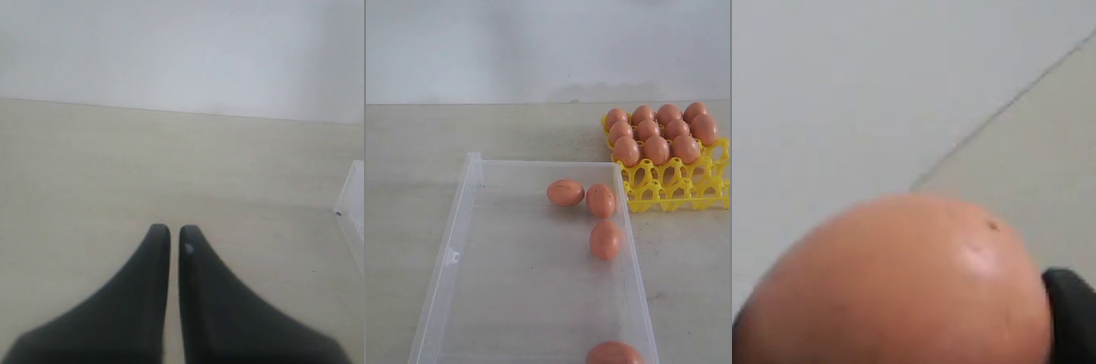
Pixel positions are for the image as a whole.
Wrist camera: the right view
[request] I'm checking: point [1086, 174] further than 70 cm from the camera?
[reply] no
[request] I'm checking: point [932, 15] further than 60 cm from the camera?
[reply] no
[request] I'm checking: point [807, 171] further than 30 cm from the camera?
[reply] yes
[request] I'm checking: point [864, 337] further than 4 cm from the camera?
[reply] yes
